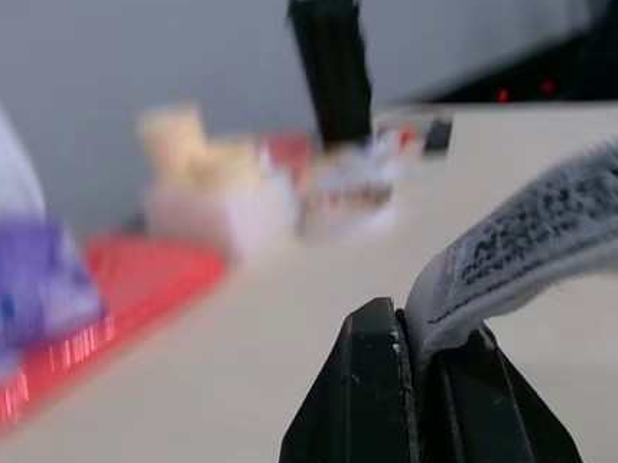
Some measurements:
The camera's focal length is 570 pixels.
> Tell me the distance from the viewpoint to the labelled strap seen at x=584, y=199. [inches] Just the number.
2.4
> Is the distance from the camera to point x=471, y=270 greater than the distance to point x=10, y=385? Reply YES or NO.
NO
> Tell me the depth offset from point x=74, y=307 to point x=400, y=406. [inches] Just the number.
-15.3
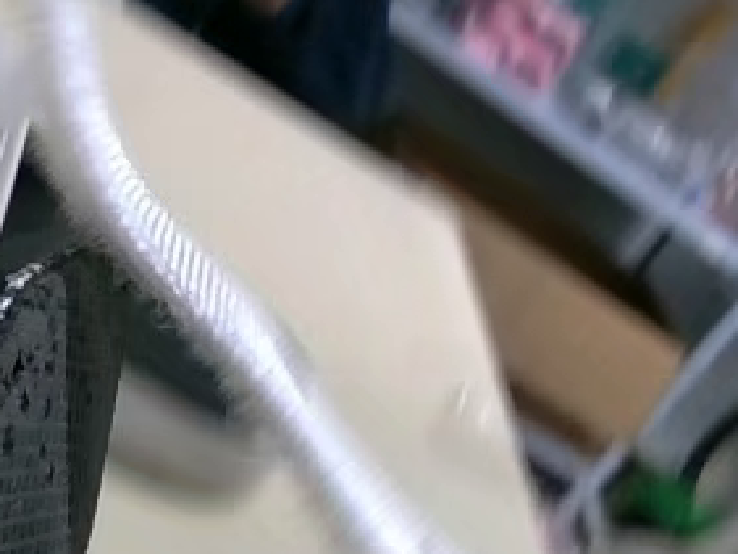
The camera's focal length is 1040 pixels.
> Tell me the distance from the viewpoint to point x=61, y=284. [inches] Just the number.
3.3
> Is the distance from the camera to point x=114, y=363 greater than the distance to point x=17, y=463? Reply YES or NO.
YES
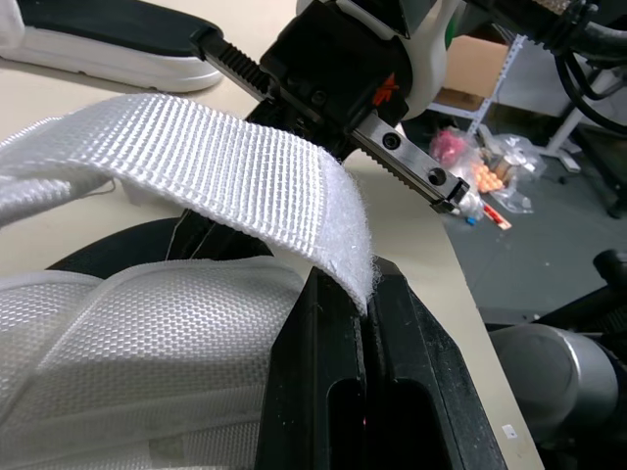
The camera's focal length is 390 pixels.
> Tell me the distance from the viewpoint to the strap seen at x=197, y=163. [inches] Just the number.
2.5
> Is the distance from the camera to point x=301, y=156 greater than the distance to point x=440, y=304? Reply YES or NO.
NO
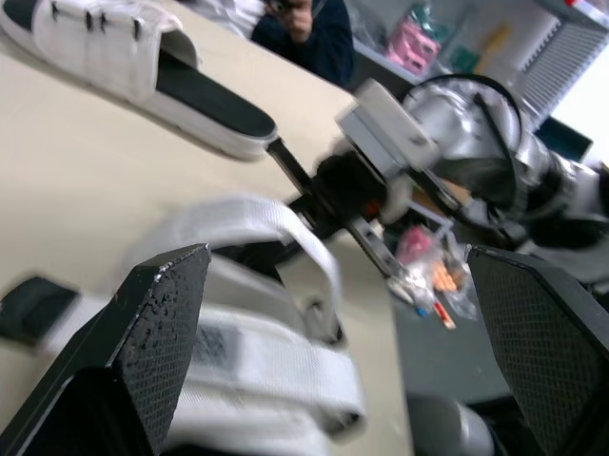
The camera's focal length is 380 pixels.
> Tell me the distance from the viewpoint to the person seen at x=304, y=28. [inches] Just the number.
38.5
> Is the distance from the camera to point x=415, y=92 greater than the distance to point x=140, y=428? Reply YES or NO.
YES
